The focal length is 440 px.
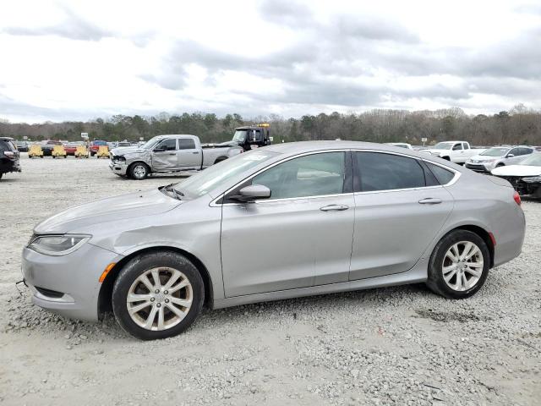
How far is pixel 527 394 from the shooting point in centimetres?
277

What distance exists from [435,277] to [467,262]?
14.6 inches

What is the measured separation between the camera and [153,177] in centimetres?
1942

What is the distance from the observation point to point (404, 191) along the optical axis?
4145 millimetres

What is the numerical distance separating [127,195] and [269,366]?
88.0 inches

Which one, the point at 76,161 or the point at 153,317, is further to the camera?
the point at 76,161

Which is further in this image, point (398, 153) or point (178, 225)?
point (398, 153)

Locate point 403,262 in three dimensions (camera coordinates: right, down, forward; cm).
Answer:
(123, 55, 410)

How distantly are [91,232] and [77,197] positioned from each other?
30.8ft

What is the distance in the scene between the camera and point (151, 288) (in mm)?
3371

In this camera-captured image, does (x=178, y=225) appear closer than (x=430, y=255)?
Yes

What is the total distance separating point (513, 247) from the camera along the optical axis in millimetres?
4520

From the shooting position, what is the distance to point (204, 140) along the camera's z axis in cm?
7112

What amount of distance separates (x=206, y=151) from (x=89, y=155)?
1125 inches

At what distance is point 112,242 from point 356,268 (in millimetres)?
2063

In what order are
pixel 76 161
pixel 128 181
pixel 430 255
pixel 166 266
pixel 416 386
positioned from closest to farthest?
pixel 416 386
pixel 166 266
pixel 430 255
pixel 128 181
pixel 76 161

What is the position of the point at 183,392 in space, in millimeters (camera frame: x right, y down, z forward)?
(-548, 1194, 2793)

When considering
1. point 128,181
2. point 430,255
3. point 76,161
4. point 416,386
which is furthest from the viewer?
point 76,161

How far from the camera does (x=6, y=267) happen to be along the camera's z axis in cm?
526

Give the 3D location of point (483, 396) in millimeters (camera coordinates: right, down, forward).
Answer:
(1324, 1198, 2742)

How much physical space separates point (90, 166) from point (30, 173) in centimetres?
714

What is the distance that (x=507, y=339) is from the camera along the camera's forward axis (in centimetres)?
349

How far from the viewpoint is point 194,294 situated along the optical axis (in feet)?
11.4
